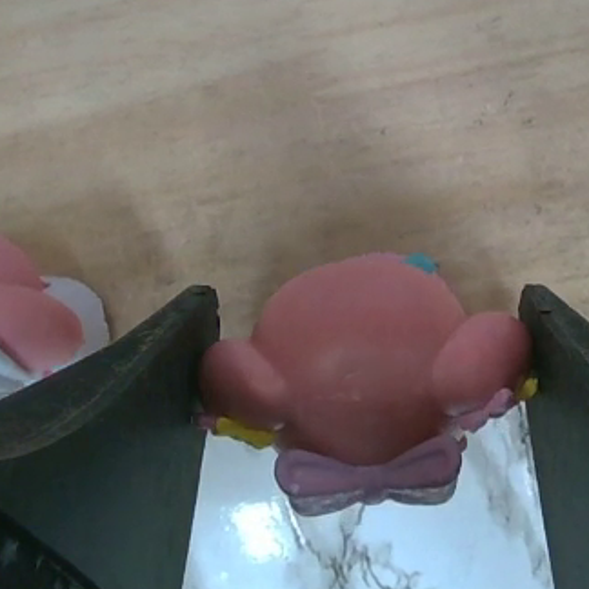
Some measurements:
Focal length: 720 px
(1) To pick up the pink toy at (364, 373), how wide is it across?
Solution: roughly 4.4cm
(2) i need the depth for the pink toy at (364, 373)
Solution: roughly 11.5cm
